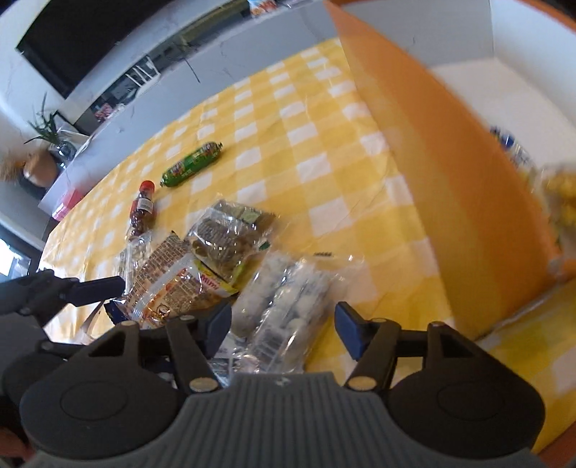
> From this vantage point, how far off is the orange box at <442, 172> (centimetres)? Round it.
9 cm.
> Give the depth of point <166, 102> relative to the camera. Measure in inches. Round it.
53 in.
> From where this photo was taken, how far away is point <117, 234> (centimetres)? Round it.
34 cm.
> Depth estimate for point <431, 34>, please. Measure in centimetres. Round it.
20 cm.
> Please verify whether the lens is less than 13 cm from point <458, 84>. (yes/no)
No.
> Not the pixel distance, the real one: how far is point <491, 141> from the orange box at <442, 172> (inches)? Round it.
2 in.
